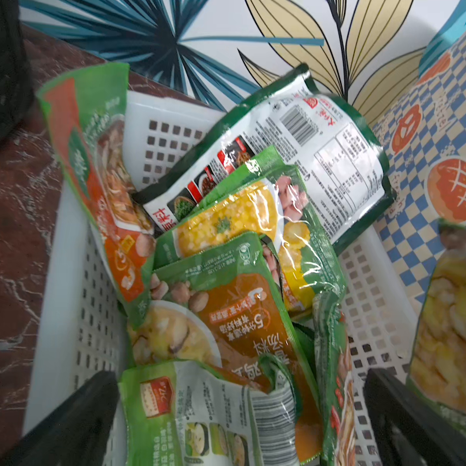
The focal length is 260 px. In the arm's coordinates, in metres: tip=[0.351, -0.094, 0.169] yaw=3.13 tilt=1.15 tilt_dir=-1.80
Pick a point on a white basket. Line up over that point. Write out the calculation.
White basket: pixel (82, 340)
Spot straight below the gripper: (167, 405)
Error right in the image: about -0.058 m
Error up in the image: about 0.021 m
Image right, in the arm's axes = (cos(yaw), sin(yaw)) = (cos(3.13), sin(3.13)) = (-1.000, 0.012)
Image up, in the arm's axes = (-sin(yaw), cos(yaw)) = (-0.012, -1.000)
Move = error right * image right + error up * image up = -0.058 * (-1.000, 0.012) + 0.021 * (-0.012, -1.000) = (0.058, -0.022) m
New position = tip + move = (0.351, -0.094) + (0.058, -0.022) = (0.409, -0.116) m
Length of the move = sqrt(0.058^2 + (-0.022)^2) = 0.062 m
Lined up before the move (within 0.02 m)? 0.062 >= 0.02, so no
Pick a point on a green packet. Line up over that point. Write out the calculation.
Green packet: pixel (320, 133)
Spot straight below the gripper: (167, 405)
Error right in the image: about 0.078 m
Error up in the image: about 0.186 m
Image right, in the arm's axes = (cos(yaw), sin(yaw)) = (cos(3.13), sin(3.13)) = (-1.000, 0.012)
Image up, in the arm's axes = (-sin(yaw), cos(yaw)) = (-0.012, -1.000)
Move = error right * image right + error up * image up = 0.078 * (-1.000, 0.012) + 0.186 * (-0.012, -1.000) = (-0.080, -0.185) m
New position = tip + move = (0.351, -0.094) + (-0.080, -0.185) = (0.271, -0.279) m
Length of the move = sqrt((-0.080)^2 + (-0.185)^2) = 0.202 m
Lined up before the move (within 0.02 m)? 0.202 >= 0.02, so no
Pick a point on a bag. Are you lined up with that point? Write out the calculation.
Bag: pixel (82, 99)
Spot straight below the gripper: (167, 405)
Error right in the image: about -0.095 m
Error up in the image: about 0.134 m
Image right, in the arm's axes = (cos(yaw), sin(yaw)) = (cos(3.13), sin(3.13)) = (-1.000, 0.012)
Image up, in the arm's axes = (-sin(yaw), cos(yaw)) = (-0.012, -1.000)
Move = error right * image right + error up * image up = -0.095 * (-1.000, 0.012) + 0.134 * (-0.012, -1.000) = (0.093, -0.135) m
New position = tip + move = (0.351, -0.094) + (0.093, -0.135) = (0.444, -0.229) m
Length of the move = sqrt(0.093^2 + (-0.135)^2) = 0.164 m
Lined up (within 0.02 m)? 0.164 >= 0.02, so no
